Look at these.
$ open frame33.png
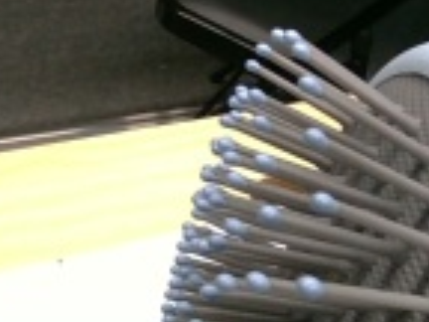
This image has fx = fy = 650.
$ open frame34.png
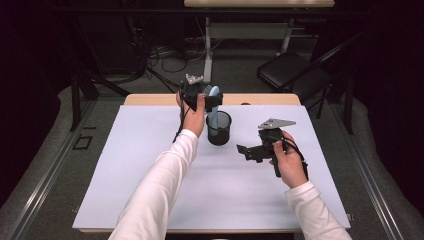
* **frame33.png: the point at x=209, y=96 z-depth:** 146 cm
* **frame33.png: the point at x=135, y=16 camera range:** 162 cm
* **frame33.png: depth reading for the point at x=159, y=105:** 140 cm
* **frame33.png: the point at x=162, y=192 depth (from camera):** 39 cm
